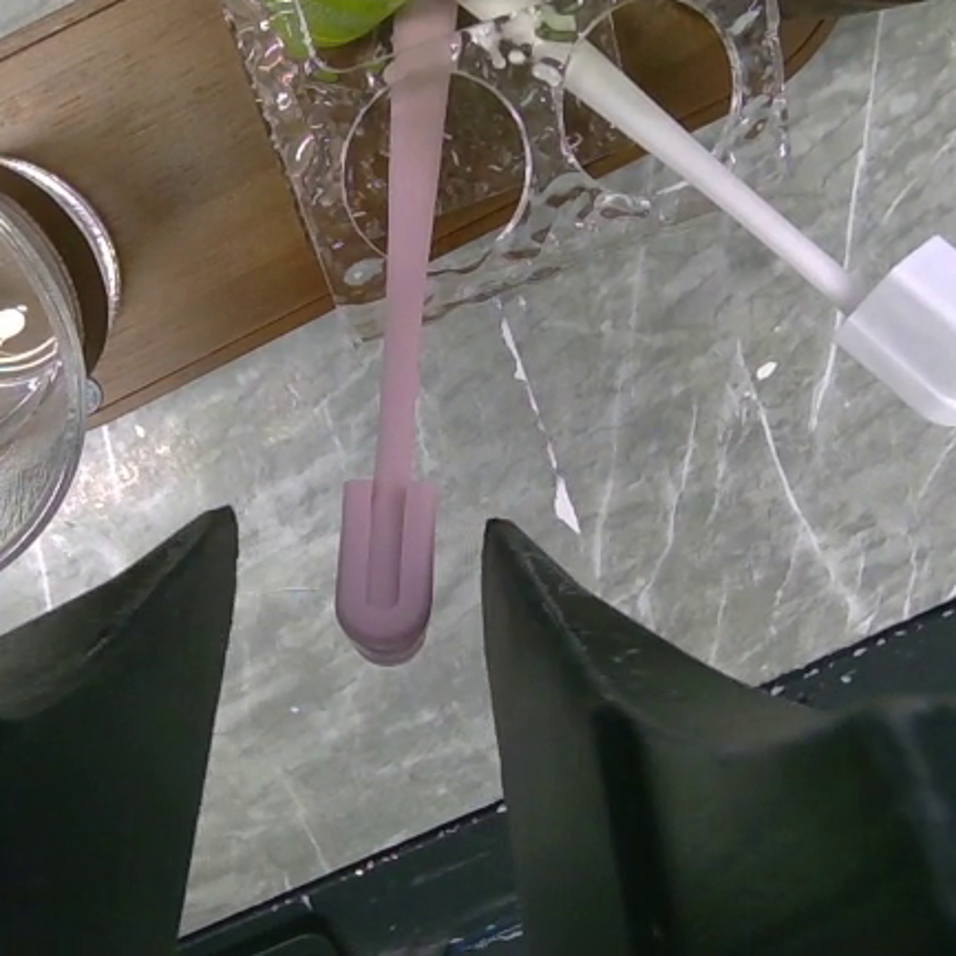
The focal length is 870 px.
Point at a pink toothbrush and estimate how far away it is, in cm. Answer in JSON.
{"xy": [389, 513], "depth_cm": 13.8}
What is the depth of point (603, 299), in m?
0.294
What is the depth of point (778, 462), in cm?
32.5
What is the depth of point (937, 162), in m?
0.296
